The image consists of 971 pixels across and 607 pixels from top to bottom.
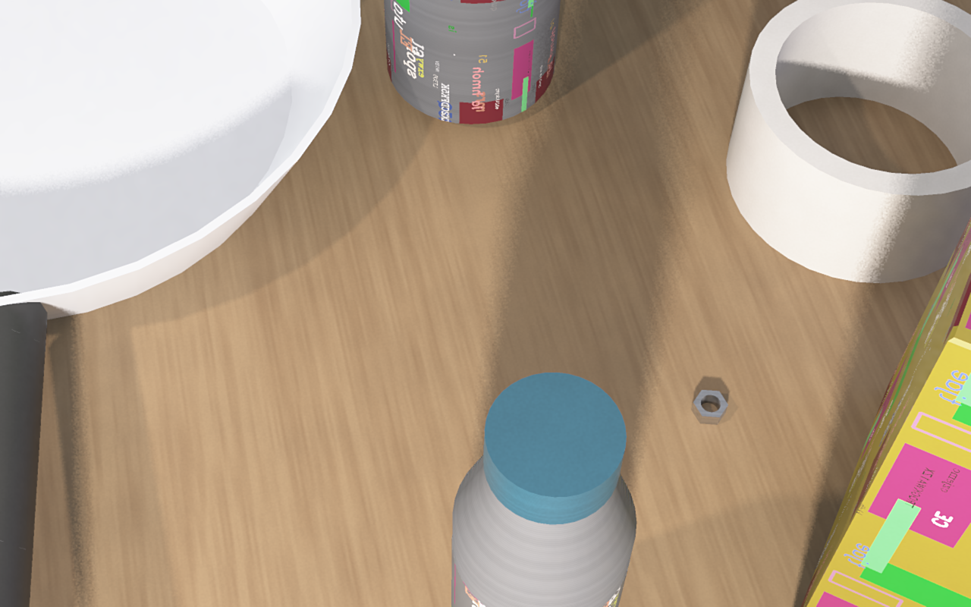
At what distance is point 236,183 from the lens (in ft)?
1.67

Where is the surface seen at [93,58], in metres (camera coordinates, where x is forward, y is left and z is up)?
(0.539, 0.145, 0.091)

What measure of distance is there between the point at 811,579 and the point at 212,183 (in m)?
0.24

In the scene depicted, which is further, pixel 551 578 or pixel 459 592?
pixel 459 592

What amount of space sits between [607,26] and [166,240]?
189mm

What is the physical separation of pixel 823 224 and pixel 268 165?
19.2 centimetres

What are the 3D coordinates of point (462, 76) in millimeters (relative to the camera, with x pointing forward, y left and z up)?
(502, 8, 78)

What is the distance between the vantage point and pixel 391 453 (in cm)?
45.4

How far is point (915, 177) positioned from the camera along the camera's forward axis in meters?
0.46

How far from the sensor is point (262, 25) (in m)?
0.55

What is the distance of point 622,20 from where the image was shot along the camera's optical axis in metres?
0.56

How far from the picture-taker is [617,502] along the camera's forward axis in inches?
12.75

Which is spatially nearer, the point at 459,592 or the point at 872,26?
the point at 459,592

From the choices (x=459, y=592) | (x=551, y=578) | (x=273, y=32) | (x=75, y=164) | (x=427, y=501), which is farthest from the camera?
(x=273, y=32)

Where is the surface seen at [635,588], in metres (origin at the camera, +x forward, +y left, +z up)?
(0.431, -0.044, -0.084)

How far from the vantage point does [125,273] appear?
43.6cm

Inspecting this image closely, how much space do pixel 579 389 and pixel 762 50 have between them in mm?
216

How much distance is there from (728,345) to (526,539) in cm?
18.1

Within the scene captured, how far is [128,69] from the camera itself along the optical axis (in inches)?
21.12

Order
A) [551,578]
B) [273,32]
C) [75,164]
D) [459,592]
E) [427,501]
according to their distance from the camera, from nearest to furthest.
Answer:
[551,578] → [459,592] → [427,501] → [75,164] → [273,32]

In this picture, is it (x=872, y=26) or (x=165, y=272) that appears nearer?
(x=165, y=272)

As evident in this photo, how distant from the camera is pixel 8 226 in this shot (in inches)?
19.49

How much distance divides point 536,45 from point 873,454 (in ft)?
0.65
